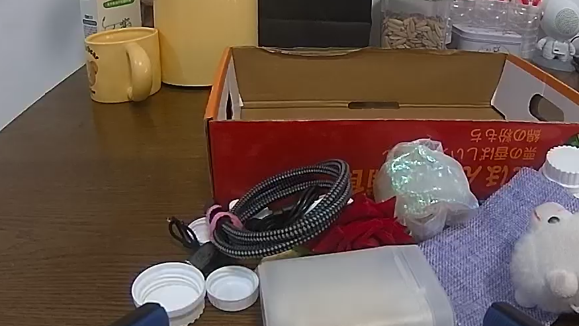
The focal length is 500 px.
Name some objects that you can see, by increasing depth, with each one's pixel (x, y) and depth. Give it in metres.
1. white plastic cap: [230, 288]; 0.267 m
2. crumpled clear plastic bag: [432, 192]; 0.295 m
3. coiled black cable: [325, 187]; 0.302 m
4. yellow mug: [123, 65]; 0.531 m

